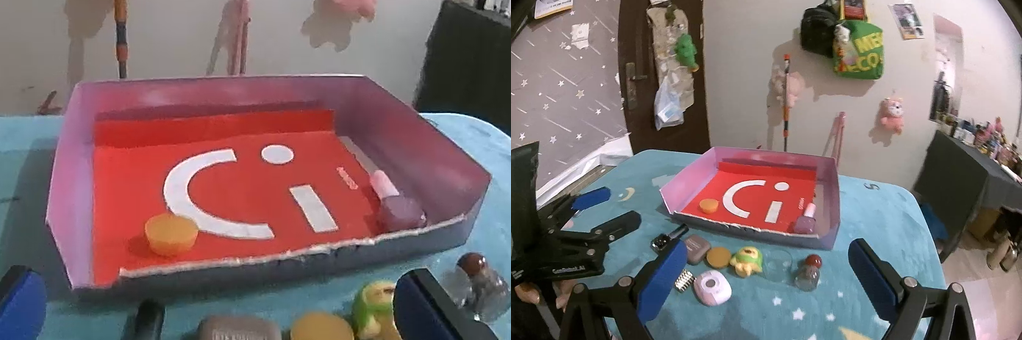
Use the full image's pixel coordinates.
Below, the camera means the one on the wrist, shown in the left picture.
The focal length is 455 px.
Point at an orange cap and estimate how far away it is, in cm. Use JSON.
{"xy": [171, 233], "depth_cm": 30.6}
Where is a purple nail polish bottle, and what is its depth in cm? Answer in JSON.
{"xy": [398, 203], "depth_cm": 34.7}
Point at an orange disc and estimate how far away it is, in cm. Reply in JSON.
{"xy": [322, 339], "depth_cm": 23.6}
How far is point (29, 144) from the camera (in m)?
0.445
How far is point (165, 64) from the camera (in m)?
1.420
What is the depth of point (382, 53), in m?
1.551
